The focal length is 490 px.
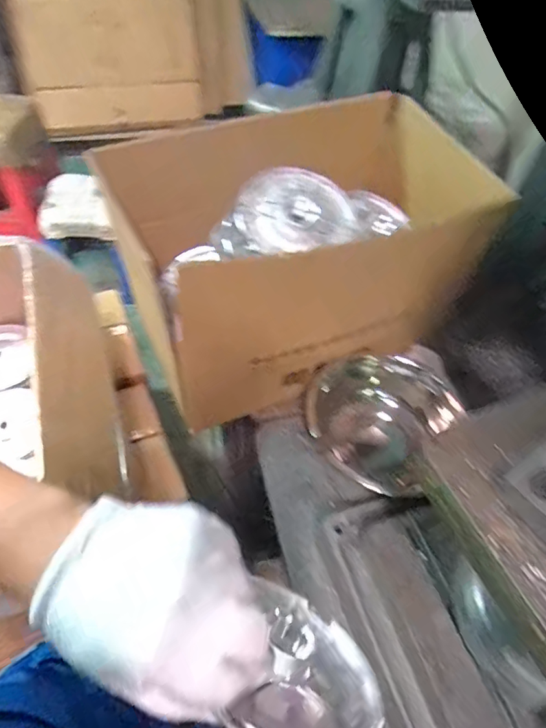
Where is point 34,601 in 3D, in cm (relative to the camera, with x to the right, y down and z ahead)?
(-11.4, 11.4, 23.7)

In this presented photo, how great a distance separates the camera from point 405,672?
0.518 metres

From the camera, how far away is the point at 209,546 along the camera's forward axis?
252mm

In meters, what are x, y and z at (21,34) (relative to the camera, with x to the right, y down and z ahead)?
(-1.076, -1.411, 2.119)

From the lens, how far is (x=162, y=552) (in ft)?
0.796

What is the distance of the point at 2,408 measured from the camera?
2.532 feet

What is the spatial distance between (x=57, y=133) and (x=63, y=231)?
681mm

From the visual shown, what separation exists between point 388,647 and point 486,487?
10.75 inches

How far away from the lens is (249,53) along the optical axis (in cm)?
213.8

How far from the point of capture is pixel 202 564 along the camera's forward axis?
0.243m

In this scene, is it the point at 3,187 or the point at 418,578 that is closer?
the point at 418,578

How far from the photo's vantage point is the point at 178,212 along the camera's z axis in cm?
73.9

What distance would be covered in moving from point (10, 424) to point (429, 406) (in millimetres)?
624

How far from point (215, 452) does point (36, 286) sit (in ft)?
1.846

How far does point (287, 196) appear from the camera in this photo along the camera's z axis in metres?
0.595

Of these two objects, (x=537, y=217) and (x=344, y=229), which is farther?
(x=537, y=217)

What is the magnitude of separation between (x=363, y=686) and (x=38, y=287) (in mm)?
669

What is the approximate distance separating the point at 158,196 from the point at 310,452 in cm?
42.9

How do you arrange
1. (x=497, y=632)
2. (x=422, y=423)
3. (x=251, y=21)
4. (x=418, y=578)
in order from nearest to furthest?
(x=497, y=632) < (x=418, y=578) < (x=422, y=423) < (x=251, y=21)

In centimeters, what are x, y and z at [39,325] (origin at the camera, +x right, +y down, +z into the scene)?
(-33.5, -5.5, 70.9)

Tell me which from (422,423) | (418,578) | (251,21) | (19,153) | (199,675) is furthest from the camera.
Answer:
(251,21)

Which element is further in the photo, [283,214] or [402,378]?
[402,378]

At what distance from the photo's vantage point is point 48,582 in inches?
9.39
